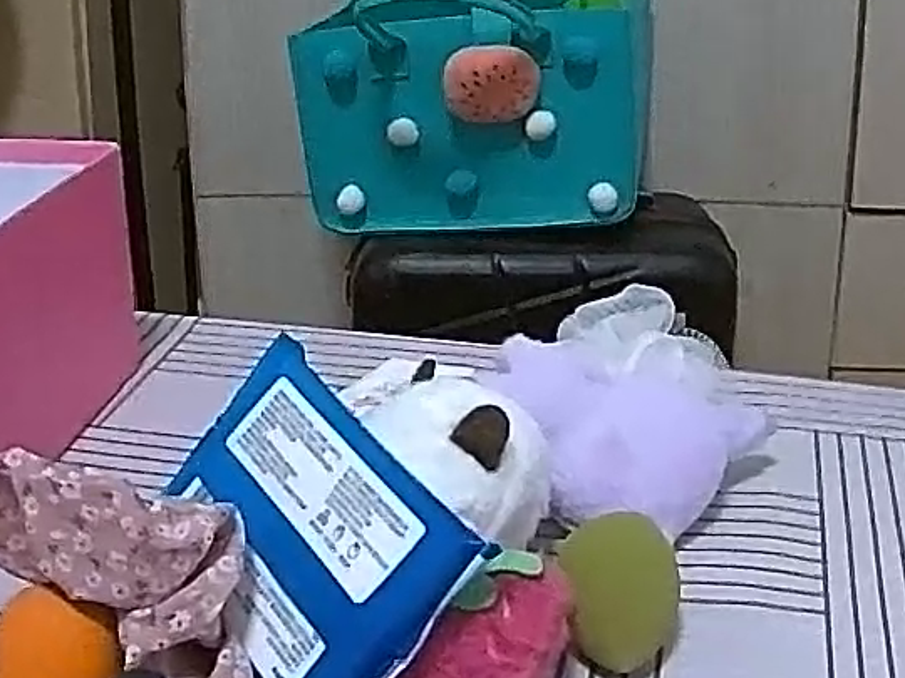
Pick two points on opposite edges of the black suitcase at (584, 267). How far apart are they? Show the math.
Actual span ≈ 34.9 cm
Endpoints: (350, 255), (737, 276)
Span in pixels = √((737 - 350)² + (276 - 255)²) = 388 px
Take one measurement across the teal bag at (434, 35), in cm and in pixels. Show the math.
Actual span ≈ 31.3 cm
Endpoints: (290, 38), (650, 31)
Span in pixels = √((650 - 290)² + (38 - 31)²) = 360 px
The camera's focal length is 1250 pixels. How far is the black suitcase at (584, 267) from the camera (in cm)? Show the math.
Distance = focal length · actual span / span in pixels = 1250 · 34.9 / 388 = 112.4 cm
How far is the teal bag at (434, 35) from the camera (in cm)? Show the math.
Distance = focal length · actual span / span in pixels = 1250 · 31.3 / 360 = 108.7 cm
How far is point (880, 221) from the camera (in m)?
1.310
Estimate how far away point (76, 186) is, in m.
0.481
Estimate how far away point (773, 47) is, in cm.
122.6
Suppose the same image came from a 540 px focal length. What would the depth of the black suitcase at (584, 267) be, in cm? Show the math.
Distance = focal length · actual span / span in pixels = 540 · 34.9 / 388 = 48.6 cm
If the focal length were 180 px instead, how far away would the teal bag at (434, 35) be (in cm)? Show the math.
Distance = focal length · actual span / span in pixels = 180 · 31.3 / 360 = 15.7 cm
